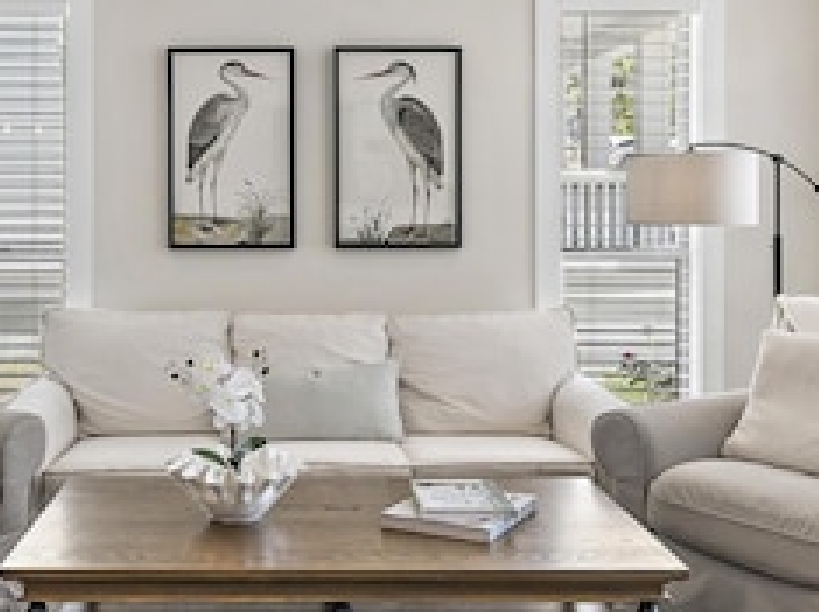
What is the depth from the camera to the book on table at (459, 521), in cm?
290.9
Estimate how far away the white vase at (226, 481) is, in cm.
298.4
